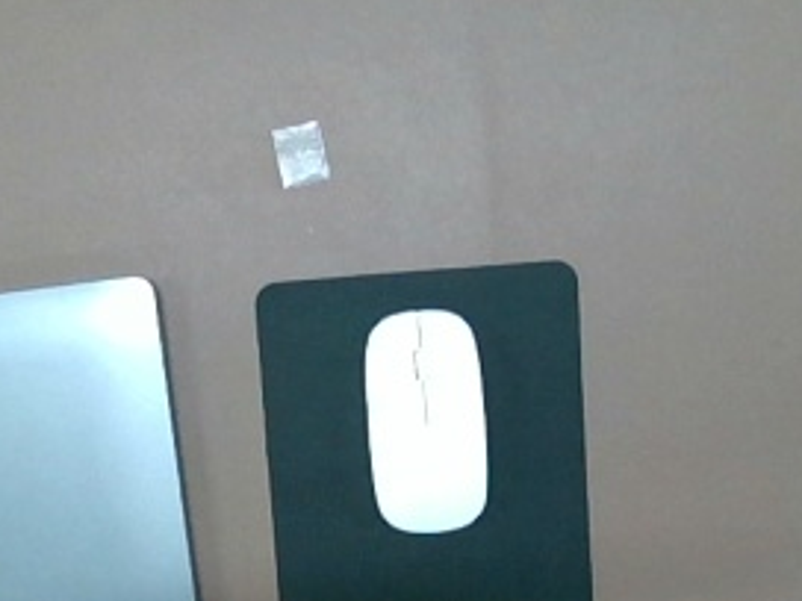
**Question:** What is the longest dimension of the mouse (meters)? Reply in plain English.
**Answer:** Around 0.115 m, longest side.

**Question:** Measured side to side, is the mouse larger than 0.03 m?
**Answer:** Yes.

